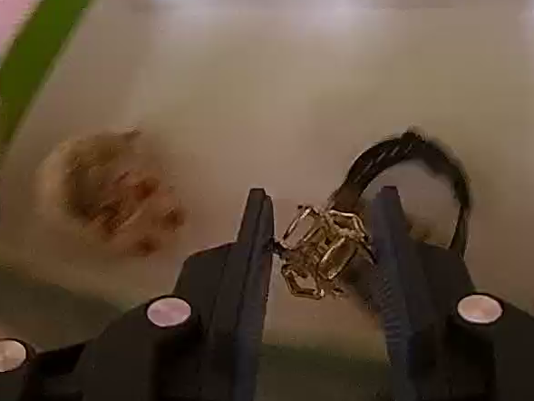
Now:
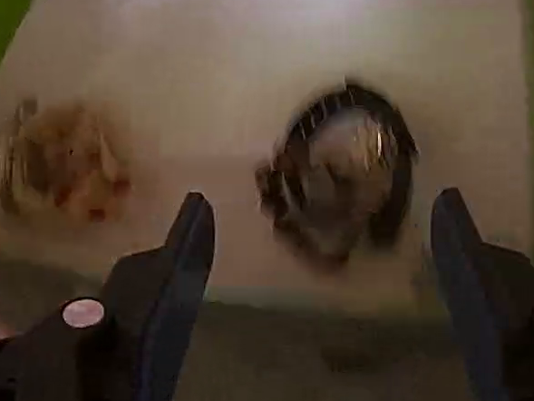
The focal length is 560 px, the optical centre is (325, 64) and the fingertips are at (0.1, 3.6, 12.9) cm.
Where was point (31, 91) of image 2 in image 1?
[77, 110]
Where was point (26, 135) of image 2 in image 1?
[73, 156]
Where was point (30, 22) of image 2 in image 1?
[78, 39]
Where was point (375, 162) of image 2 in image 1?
[430, 214]
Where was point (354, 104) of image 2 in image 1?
[412, 154]
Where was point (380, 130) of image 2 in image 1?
[437, 181]
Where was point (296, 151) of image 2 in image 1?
[351, 195]
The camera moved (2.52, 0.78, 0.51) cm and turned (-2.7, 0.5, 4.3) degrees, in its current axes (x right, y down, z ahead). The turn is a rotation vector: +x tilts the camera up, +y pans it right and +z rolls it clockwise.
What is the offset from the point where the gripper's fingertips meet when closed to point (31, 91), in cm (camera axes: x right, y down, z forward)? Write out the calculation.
Match in image 1: (77, 110)
Lens distortion: too large to triangulate
Depth ≈ 29.5 cm
Right of the camera ≈ -17.3 cm
Down from the camera ≈ 1.6 cm
From the fingertips = (right, down, depth) - fingertips = (-17.3, 1.6, 29.5) - (0.1, 3.6, 12.9) = (-17.4, -2.0, 16.6) cm
Between the fingers? no
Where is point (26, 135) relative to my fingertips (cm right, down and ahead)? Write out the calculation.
Match in image 1: (73, 156)
Lens distortion: too large to triangulate
Depth ≈ 24.1 cm
Right of the camera ≈ -14.4 cm
Down from the camera ≈ 3.4 cm
From the fingertips = (right, down, depth) - fingertips = (-14.4, 3.4, 24.1) - (0.1, 3.6, 12.9) = (-14.5, -0.2, 11.2) cm
Between the fingers? no
